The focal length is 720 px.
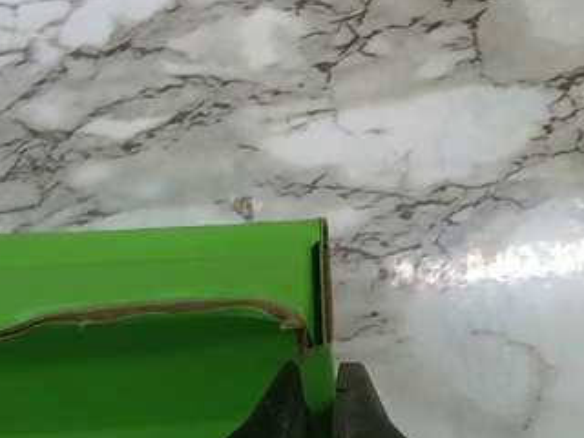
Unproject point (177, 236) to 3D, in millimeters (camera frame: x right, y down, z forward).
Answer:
(-18, 3, 115)

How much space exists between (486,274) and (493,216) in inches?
0.61

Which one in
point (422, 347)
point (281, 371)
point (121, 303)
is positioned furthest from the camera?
point (422, 347)

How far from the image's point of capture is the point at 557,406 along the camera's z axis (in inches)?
6.89

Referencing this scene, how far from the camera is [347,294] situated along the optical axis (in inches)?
7.18

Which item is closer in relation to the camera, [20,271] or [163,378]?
[20,271]

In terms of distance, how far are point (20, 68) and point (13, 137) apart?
0.018 m

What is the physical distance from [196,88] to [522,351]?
0.357 ft

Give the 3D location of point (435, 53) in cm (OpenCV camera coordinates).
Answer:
(3.8, -4.4, 19.3)

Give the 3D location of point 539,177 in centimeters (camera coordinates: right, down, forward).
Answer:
(6.5, -1.1, 18.6)

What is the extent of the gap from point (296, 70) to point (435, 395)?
0.301 ft

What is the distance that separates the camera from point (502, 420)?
6.89 inches

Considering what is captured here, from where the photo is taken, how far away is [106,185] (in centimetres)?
19.0

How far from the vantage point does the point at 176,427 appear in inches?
6.68

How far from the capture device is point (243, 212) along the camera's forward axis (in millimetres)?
187

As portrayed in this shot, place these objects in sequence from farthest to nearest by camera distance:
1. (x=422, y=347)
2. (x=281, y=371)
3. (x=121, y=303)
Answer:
(x=422, y=347) > (x=281, y=371) > (x=121, y=303)

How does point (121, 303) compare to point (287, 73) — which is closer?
point (121, 303)

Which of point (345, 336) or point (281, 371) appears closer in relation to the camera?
point (281, 371)

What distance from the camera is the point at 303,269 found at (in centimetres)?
11.2

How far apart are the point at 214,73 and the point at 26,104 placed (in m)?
0.049

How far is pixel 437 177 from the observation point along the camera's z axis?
187mm

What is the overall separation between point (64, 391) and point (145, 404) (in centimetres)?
1.8

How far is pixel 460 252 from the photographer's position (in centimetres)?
18.3
